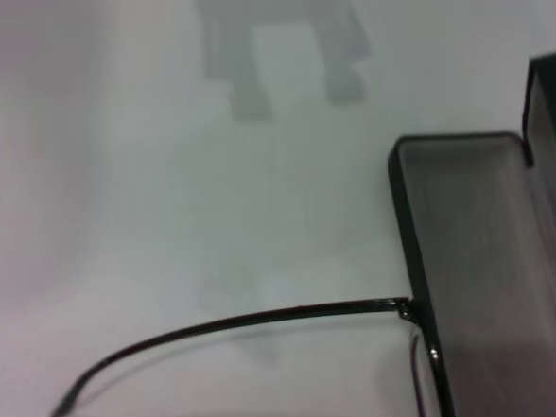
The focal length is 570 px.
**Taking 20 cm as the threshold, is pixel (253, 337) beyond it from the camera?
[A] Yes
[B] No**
A

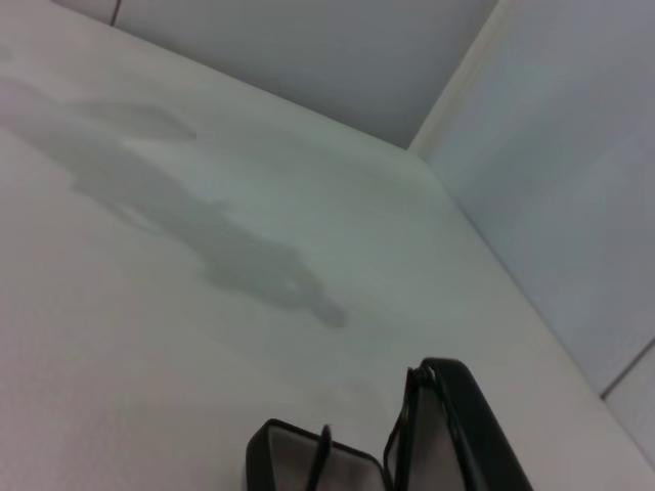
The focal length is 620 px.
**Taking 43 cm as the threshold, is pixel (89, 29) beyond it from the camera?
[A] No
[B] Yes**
B

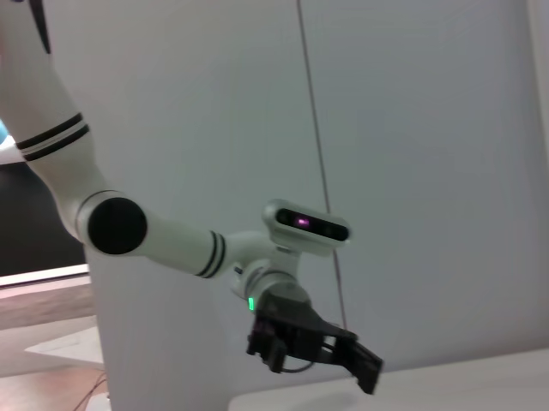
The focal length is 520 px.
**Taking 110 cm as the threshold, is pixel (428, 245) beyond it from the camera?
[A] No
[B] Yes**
A

